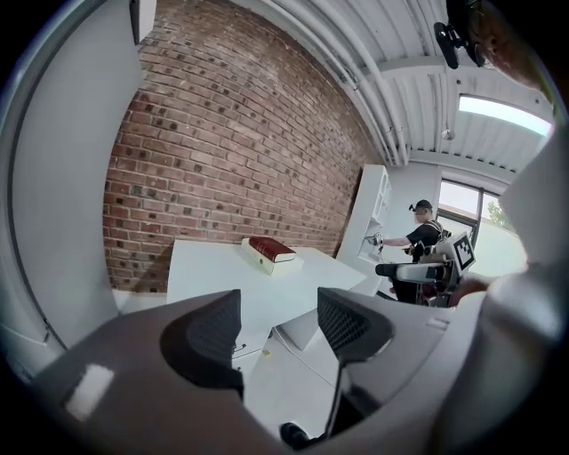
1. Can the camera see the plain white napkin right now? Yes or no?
No.
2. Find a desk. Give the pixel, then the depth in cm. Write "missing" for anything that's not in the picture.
(213, 276), 47.2 cm
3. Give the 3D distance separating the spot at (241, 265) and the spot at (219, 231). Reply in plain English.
My estimate is 28.8 cm.
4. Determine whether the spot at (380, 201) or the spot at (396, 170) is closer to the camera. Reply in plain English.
The spot at (380, 201) is closest.
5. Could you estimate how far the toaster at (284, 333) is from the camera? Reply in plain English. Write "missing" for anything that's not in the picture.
missing
